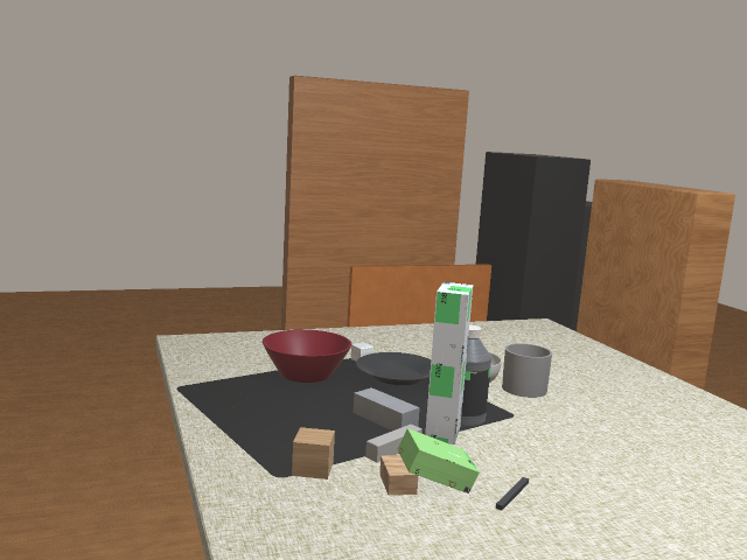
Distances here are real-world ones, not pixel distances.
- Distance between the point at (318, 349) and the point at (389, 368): 13.7 centimetres
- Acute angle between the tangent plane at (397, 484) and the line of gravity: 0 degrees
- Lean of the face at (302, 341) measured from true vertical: 29 degrees
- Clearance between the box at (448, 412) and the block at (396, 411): 1.6 centimetres
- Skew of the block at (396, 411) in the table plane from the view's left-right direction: 45 degrees
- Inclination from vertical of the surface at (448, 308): 0 degrees
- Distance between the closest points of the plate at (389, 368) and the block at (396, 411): 8.6 centimetres
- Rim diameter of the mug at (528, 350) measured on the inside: 7.4 centimetres
